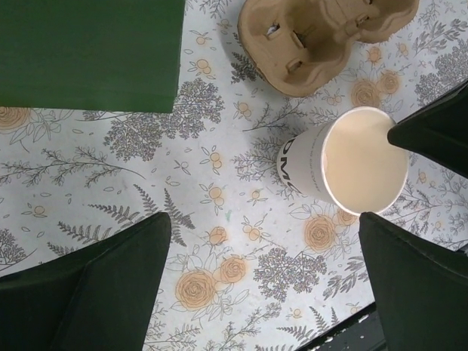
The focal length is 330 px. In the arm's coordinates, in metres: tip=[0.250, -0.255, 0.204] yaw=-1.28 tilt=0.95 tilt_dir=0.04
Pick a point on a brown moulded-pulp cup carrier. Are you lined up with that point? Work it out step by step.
Brown moulded-pulp cup carrier: at (301, 24)
Going straight down, the gripper lands at: (205, 198)
Offset right in the image ≈ 0.096 m
Offset up in the image ≈ 0.186 m
Image right, in the arm's axes = (cos(yaw), sin(yaw)) = (cos(-1.28), sin(-1.28)) = (0.287, -0.958)
Image up, in the arm's axes = (-sin(yaw), cos(yaw)) = (0.958, 0.287)
Move = offset right × image right + offset up × image up = 0.096 × (0.287, -0.958) + 0.186 × (0.958, 0.287) = (0.206, -0.039) m
Goal = tip + move = (0.250, -0.255) + (0.206, -0.039) = (0.456, -0.294) m
Length of the move = √(0.206² + (-0.039)²) = 0.210 m
Lined up (within 0.02 m)? 0.210 ≥ 0.02, so no
